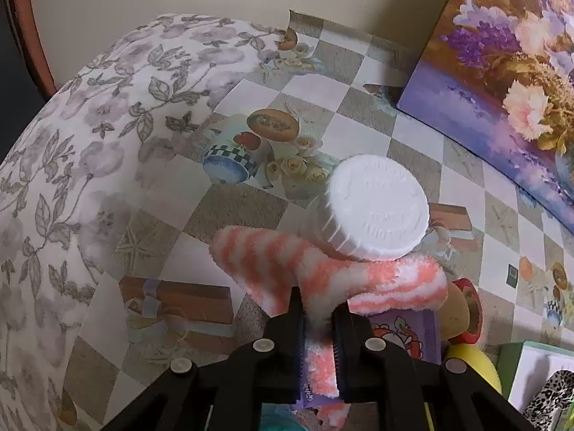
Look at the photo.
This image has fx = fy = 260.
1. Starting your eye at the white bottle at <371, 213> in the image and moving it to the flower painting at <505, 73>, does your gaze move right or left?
right
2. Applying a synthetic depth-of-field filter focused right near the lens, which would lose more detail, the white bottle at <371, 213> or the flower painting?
the flower painting
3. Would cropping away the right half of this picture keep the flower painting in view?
no
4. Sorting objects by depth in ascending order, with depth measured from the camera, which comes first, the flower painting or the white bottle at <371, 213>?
the white bottle
